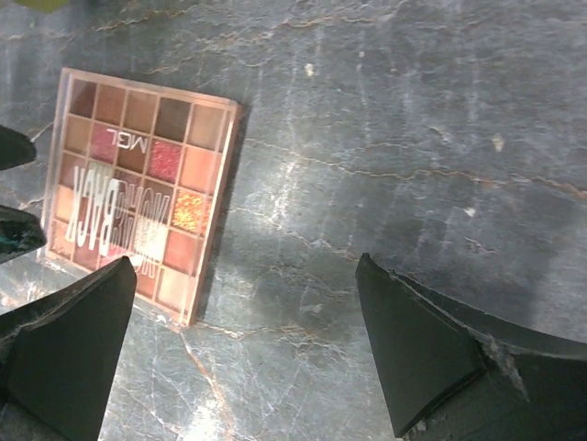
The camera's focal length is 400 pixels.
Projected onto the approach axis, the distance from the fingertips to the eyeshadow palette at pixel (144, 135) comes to 6.9 centimeters.
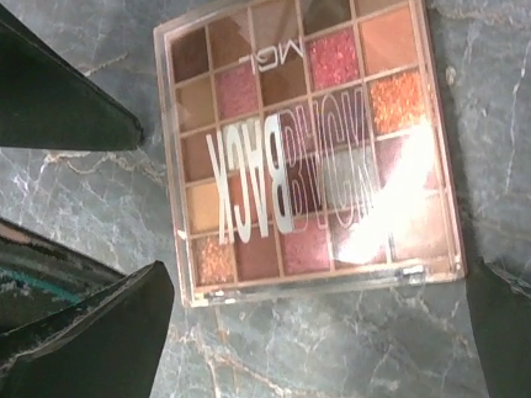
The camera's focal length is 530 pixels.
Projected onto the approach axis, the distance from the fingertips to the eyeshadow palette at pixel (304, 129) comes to 5.2 centimeters.
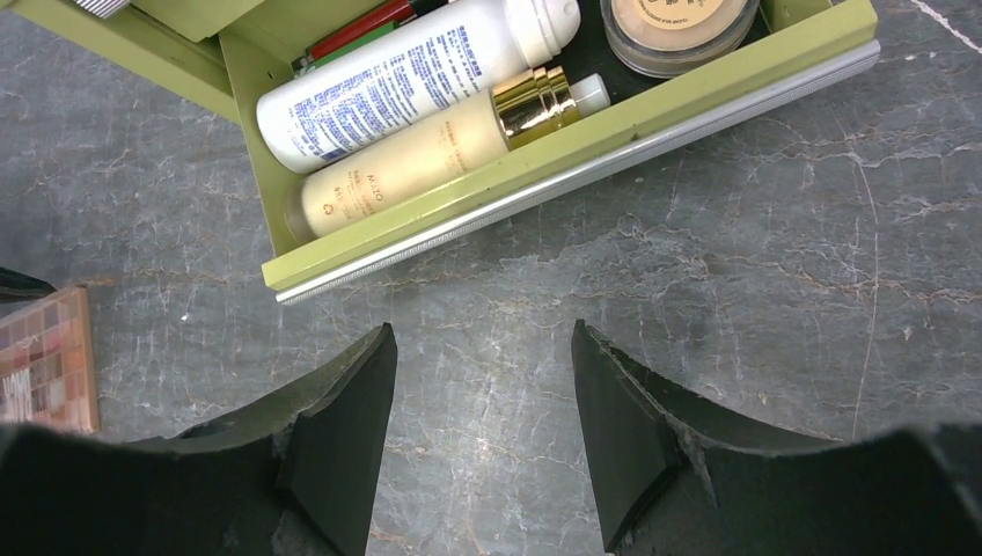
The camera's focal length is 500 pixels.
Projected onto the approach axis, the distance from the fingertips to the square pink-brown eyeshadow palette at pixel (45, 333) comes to 12.3 centimeters.
